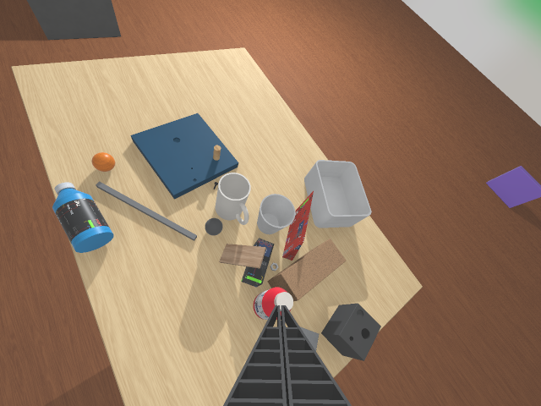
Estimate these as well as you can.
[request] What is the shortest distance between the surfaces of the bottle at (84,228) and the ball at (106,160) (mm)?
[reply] 55
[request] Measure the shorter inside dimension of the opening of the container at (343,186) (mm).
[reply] 119
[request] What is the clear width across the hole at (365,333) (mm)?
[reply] 19
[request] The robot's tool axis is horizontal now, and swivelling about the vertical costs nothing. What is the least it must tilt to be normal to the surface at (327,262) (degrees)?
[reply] 90
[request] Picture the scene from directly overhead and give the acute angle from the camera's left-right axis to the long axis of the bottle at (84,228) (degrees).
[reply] 51
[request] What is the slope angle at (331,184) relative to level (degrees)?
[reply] 0
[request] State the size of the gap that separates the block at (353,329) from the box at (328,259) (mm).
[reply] 83
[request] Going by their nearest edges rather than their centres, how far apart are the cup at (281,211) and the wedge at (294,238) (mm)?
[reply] 14
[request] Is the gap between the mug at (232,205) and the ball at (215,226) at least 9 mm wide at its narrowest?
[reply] Yes.
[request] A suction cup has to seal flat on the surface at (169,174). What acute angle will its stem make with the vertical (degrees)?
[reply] 0
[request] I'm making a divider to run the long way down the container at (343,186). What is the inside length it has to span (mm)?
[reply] 159
